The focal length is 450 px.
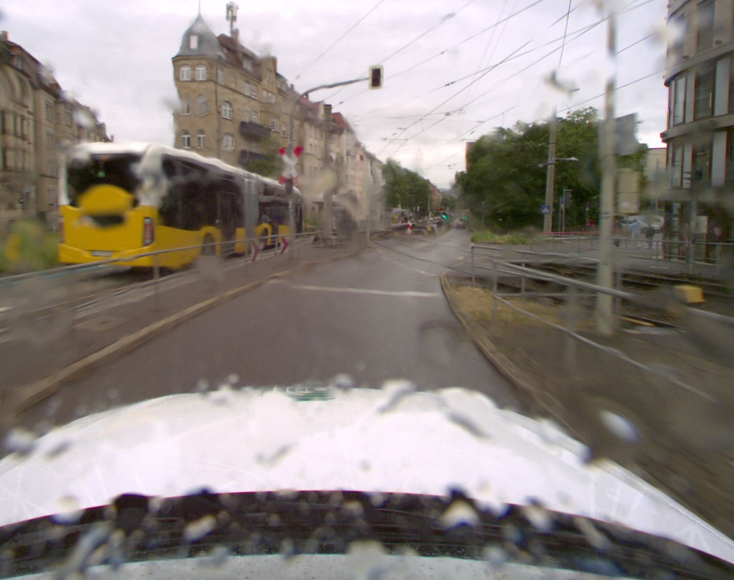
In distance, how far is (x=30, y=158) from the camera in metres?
40.3

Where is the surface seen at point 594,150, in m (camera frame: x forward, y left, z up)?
(57.15, -26.44, 16.66)

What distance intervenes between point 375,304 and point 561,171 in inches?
1865

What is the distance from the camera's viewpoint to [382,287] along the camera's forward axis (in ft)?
35.1

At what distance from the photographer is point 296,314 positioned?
749cm

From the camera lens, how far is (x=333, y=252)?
19126mm

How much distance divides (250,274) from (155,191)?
3150mm

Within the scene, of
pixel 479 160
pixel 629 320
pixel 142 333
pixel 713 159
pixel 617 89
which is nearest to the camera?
pixel 142 333

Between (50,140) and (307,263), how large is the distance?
5044 cm

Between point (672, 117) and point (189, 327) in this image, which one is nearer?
point (189, 327)

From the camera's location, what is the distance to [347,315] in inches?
297

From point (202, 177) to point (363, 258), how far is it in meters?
7.29

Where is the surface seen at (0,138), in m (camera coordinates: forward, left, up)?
(33.32, 32.23, 12.78)

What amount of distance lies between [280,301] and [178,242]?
13.8 ft

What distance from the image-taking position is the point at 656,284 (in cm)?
1276

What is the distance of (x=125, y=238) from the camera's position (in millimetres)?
9602

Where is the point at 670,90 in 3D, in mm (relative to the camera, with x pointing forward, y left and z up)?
(23629, -14554, 9776)

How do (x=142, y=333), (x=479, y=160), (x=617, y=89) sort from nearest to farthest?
(x=142, y=333) → (x=617, y=89) → (x=479, y=160)

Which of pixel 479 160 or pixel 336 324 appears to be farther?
pixel 479 160

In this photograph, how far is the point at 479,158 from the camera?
75.6 m

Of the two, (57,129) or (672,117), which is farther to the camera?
(57,129)

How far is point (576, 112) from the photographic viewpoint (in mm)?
62055

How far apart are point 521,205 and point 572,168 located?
636cm
